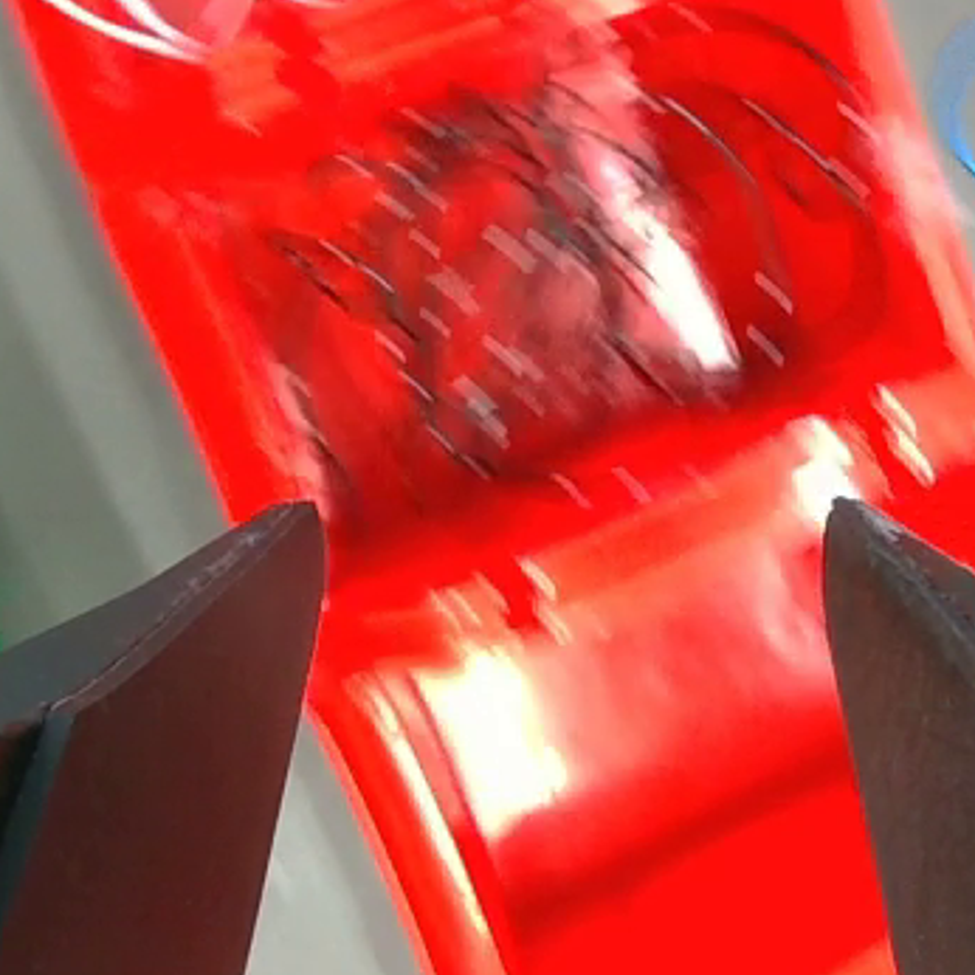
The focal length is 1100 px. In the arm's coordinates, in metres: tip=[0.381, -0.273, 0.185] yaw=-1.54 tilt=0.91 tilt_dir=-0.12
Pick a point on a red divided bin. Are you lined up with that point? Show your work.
Red divided bin: at (579, 708)
Where the gripper would land, going straight down: (461, 473)
Offset right in the picture: about 0.034 m
Offset up in the picture: about -0.068 m
Picture right, in the arm's axes = (cos(yaw), sin(yaw)) = (cos(-1.54), sin(-1.54)) = (0.031, -1.000)
Picture up, in the arm's axes = (-sin(yaw), cos(yaw)) = (1.000, 0.031)
Move = offset right * picture right + offset up * picture up = 0.034 * (0.031, -1.000) + (-0.068) * (1.000, 0.031) = (-0.067, -0.036) m
New position = tip + move = (0.381, -0.273) + (-0.067, -0.036) = (0.314, -0.309) m
Length of the move = sqrt((-0.067)^2 + (-0.036)^2) = 0.076 m
Lined up (within 0.02 m)? 0.076 >= 0.02, so no
